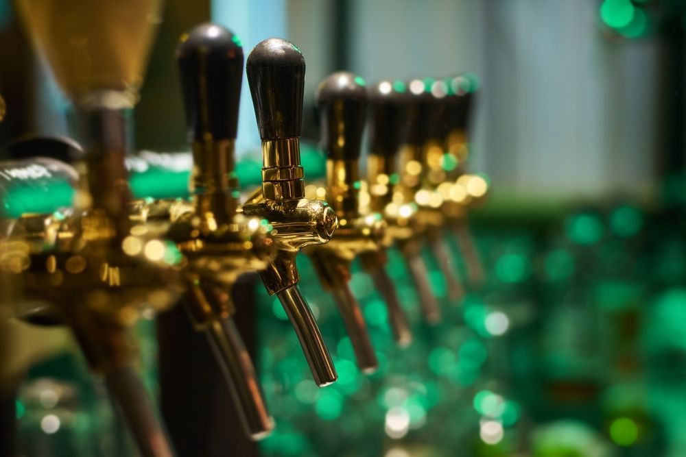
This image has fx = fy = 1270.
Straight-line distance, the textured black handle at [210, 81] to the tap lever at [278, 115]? 6.5 centimeters.
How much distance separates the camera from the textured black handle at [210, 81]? 71.3 centimeters.
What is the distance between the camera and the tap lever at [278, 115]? 66.8 centimeters.
